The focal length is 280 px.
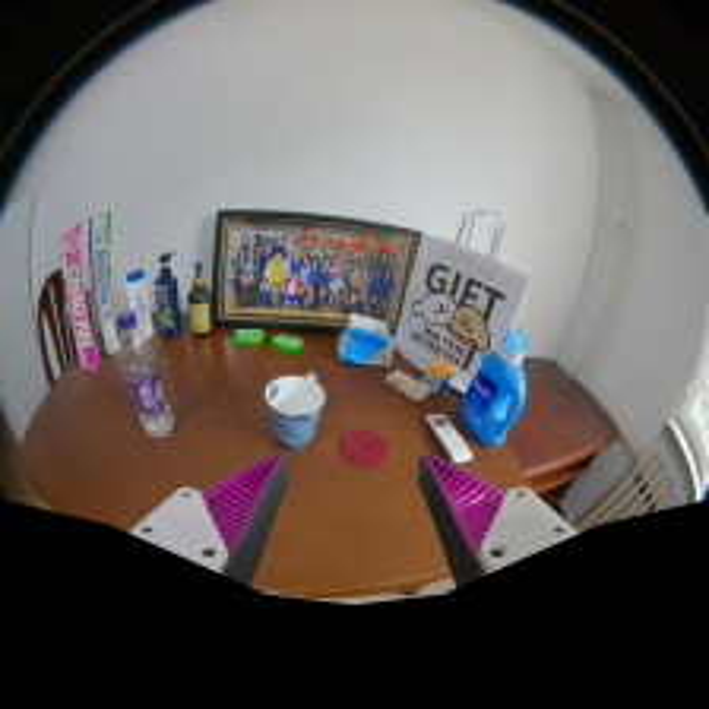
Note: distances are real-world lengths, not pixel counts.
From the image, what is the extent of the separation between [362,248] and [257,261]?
1.008ft

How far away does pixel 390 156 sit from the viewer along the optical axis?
2.190 ft

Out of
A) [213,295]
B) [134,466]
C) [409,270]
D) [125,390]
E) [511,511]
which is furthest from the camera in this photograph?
[409,270]

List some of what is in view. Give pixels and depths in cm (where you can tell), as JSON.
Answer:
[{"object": "clear plastic water bottle", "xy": [144, 375]}, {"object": "small pale cup", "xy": [292, 406]}, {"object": "flat dark-red disc", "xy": [365, 451], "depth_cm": 48.1}, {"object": "white paper bag", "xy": [463, 305], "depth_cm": 62.1}, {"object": "round wooden table", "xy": [191, 476], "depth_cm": 35.1}, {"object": "framed group photograph", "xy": [311, 267], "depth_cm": 76.6}]

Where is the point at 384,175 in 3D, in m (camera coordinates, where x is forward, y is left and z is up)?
(0.699, -0.084, 0.529)

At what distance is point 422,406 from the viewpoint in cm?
62.0

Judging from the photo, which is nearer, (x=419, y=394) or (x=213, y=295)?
(x=419, y=394)

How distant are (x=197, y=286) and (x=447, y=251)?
2.145 ft

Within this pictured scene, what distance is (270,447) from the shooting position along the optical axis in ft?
1.47

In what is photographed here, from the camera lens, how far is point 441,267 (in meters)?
0.64

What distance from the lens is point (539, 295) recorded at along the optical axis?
3.305ft

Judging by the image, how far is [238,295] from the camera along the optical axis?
0.75 m

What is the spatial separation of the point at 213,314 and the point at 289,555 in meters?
0.68

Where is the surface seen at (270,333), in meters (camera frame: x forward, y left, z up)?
(0.781, 0.250, 0.056)

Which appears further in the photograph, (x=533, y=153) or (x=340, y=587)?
(x=533, y=153)

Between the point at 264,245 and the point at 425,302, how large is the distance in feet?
1.56

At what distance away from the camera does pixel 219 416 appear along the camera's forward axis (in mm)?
480

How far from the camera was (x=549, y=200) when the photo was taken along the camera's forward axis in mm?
776
